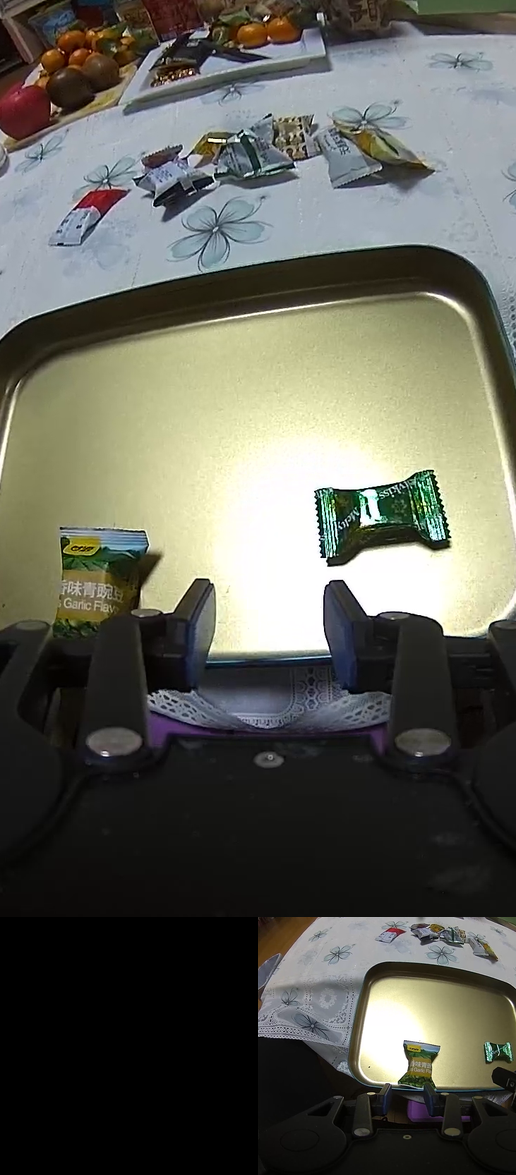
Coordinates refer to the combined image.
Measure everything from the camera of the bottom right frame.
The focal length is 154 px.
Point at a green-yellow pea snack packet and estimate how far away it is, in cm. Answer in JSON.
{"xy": [419, 1065], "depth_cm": 20.1}
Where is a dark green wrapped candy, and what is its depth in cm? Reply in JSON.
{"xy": [498, 1052], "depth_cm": 22.3}
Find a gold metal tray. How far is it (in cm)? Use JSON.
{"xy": [447, 978], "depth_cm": 26.3}
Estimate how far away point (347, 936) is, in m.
0.315
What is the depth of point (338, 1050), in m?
0.205
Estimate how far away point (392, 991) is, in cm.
25.5
